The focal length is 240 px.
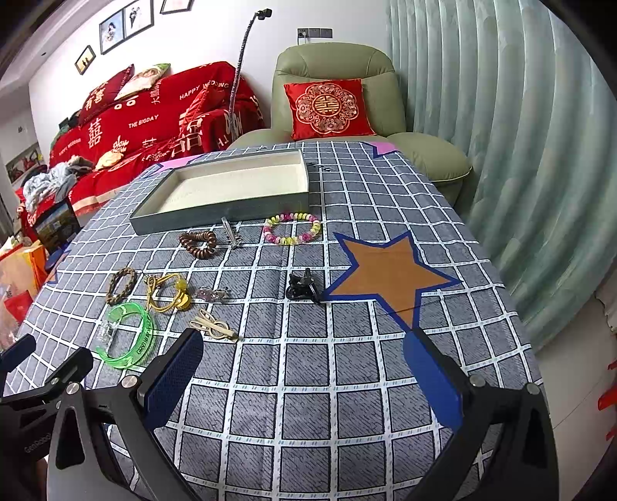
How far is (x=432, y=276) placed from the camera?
0.777 feet

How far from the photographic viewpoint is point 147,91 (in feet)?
3.804

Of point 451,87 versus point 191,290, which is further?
point 451,87

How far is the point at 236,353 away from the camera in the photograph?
0.187 meters

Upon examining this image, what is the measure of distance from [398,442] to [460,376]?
0.368ft

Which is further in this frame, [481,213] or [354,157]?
[481,213]

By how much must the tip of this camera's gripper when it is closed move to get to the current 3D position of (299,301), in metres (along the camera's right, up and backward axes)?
(-0.003, 0.000, -0.096)

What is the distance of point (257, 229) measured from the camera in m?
0.312

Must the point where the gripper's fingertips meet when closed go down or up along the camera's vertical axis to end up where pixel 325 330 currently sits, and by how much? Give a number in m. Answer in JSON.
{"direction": "down", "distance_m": 0.021}

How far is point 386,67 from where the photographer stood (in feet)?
3.247

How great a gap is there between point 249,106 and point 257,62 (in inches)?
16.53

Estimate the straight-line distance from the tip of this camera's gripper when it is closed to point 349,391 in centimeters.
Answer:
7.6

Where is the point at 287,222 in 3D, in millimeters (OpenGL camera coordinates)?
(-20, 56, -320)

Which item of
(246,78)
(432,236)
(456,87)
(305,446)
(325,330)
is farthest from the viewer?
(246,78)

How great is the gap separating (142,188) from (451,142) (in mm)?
1266

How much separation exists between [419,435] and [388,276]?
0.530 feet

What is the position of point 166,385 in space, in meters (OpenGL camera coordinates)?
(-0.047, -0.042, -0.065)

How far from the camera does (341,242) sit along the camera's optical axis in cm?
28.1

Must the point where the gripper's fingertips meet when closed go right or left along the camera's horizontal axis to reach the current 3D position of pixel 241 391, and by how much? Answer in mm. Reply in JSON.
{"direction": "left", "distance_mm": 49}

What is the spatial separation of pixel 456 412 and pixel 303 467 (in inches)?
4.90

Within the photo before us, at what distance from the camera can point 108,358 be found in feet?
0.550

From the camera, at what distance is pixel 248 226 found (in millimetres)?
320

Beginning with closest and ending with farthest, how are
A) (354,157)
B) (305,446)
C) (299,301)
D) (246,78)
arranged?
(305,446) < (299,301) < (354,157) < (246,78)

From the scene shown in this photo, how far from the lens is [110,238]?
0.336 meters

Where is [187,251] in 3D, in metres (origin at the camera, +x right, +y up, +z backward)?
(-0.151, 0.016, -0.288)

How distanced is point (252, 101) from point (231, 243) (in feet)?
5.085

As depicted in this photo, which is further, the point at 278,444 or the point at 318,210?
the point at 318,210
